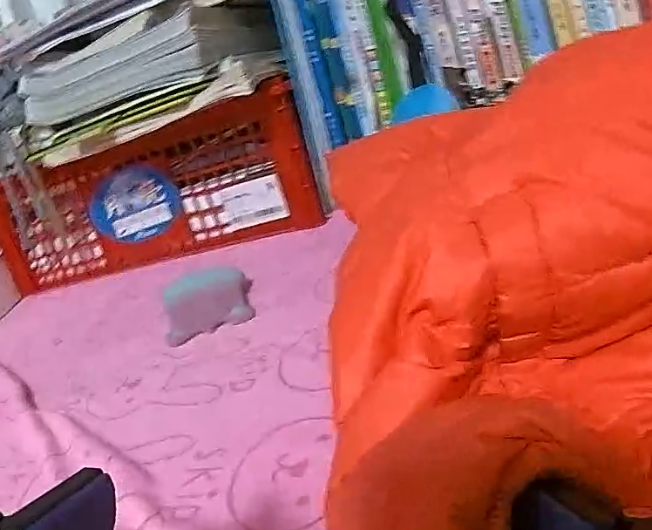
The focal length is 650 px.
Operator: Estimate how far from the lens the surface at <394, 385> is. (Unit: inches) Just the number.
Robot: 8.3
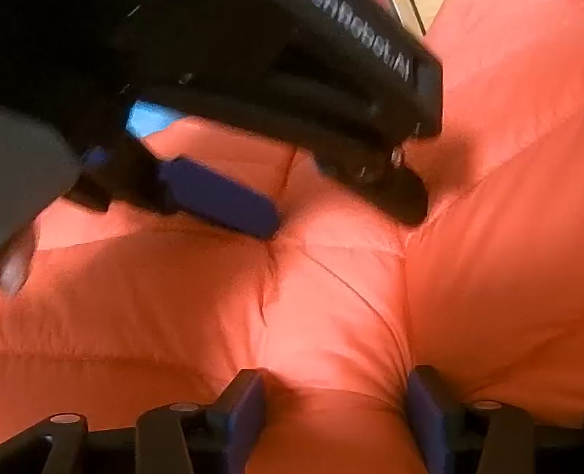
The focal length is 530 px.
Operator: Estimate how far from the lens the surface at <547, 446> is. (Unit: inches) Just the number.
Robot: 3.1
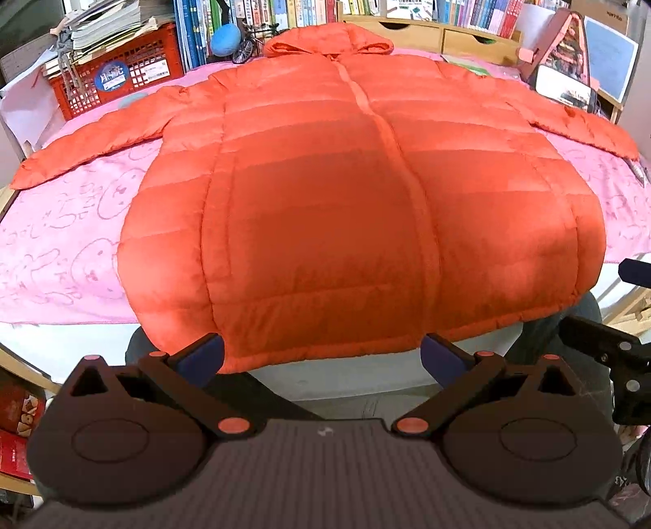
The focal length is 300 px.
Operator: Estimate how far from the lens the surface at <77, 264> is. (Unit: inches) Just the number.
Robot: 8.0
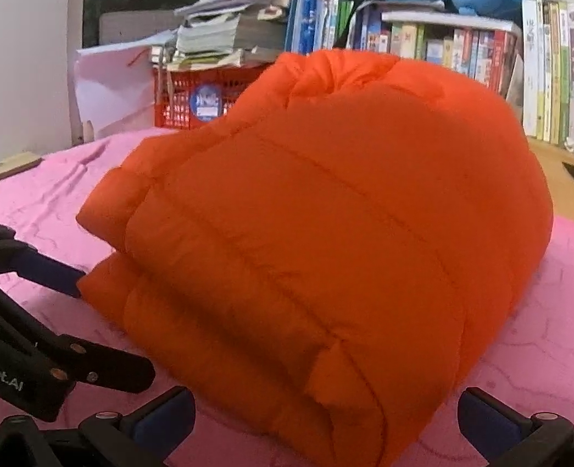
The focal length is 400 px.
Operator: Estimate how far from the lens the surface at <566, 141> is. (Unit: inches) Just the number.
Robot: 17.5
